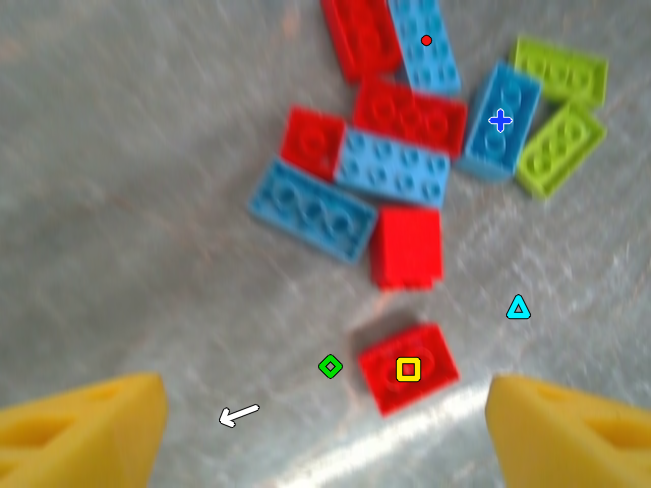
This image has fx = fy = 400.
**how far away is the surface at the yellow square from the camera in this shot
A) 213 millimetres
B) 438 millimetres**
A

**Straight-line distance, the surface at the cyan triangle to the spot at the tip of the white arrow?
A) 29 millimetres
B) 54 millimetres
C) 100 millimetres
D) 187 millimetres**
D

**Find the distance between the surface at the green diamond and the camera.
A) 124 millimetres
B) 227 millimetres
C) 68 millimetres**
B

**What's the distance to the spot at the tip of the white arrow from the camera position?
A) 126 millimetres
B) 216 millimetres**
B

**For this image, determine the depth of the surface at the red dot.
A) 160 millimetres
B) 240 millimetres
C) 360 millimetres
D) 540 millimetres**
B

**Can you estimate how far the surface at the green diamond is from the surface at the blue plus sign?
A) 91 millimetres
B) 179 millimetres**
B

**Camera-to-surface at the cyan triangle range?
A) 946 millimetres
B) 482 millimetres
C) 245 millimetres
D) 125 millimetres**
C

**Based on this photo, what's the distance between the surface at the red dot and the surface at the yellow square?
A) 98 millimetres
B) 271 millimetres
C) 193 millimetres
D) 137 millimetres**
C

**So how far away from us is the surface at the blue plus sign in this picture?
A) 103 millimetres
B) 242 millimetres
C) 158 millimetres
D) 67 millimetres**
B

